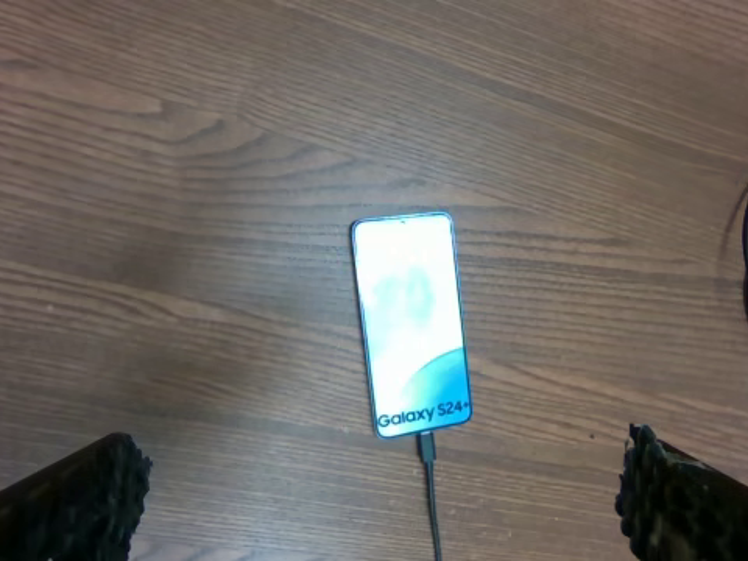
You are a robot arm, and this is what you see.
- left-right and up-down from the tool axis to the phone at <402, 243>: right by 0.01 m; down by 0.06 m
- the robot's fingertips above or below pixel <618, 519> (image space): above
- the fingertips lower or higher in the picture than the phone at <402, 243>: lower
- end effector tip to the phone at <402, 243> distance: 0.27 m
